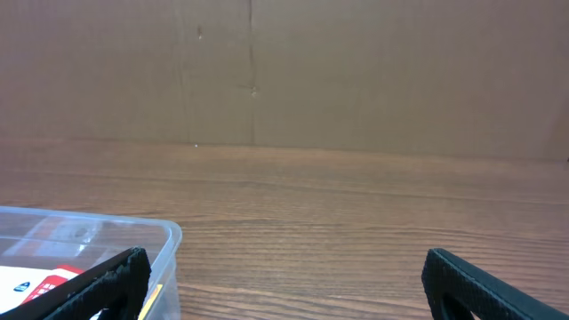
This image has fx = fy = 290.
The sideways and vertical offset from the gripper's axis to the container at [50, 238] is 22.1 cm to the left and 11.0 cm down.
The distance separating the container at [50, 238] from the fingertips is 28.4 cm.
